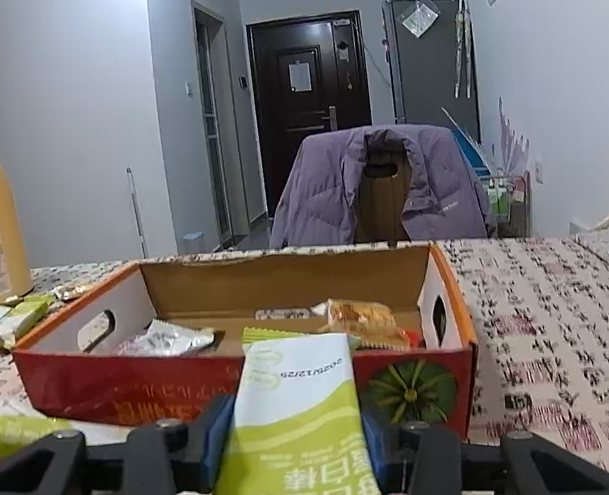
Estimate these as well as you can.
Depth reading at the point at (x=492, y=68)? 2.38 meters
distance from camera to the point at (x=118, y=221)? 2.95 meters
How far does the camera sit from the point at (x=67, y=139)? 2.85 meters
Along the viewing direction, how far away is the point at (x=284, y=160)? 4.92 meters
